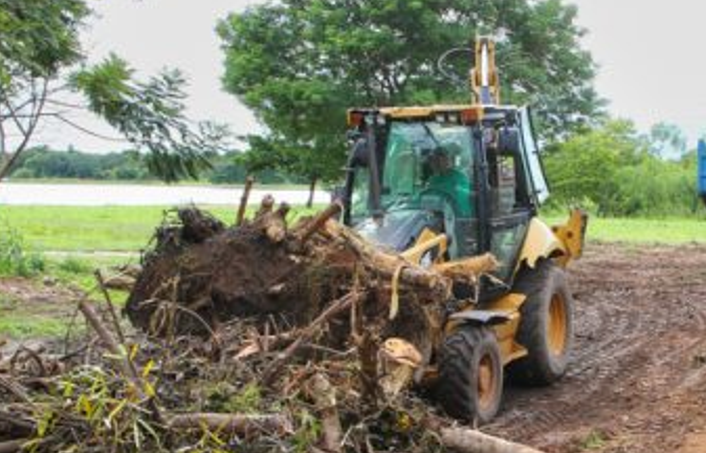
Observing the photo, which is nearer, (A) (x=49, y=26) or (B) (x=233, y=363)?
(B) (x=233, y=363)

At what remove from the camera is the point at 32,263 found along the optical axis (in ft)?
65.4

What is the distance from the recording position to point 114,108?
1313 cm

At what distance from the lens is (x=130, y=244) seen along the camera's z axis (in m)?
28.8

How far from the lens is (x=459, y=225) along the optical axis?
9.93 m

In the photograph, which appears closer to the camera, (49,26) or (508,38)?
(49,26)

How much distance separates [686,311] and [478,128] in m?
6.95

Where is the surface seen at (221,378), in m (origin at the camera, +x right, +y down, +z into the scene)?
(-0.63, 0.73, 5.97)

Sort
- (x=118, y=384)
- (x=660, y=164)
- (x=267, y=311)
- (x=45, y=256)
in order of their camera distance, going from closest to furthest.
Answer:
(x=118, y=384) → (x=267, y=311) → (x=45, y=256) → (x=660, y=164)

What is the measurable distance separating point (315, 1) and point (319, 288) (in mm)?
22403

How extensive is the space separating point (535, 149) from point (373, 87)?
1843 centimetres

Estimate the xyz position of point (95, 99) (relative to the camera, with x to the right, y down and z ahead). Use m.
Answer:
(-2.68, -1.32, 13.19)

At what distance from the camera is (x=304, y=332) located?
21.1 ft

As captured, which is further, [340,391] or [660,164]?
[660,164]

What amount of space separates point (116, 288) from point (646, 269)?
15187 mm

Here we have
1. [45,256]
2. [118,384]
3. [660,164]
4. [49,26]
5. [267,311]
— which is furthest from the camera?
[660,164]

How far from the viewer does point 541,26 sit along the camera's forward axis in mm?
31435

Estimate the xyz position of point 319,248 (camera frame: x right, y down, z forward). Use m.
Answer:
(-0.21, 0.14, 8.01)

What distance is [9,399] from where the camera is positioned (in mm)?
5571

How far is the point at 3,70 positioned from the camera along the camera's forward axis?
34.9 ft

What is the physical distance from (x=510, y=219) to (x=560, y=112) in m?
23.9

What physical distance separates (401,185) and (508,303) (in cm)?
131

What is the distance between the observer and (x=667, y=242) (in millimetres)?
29238
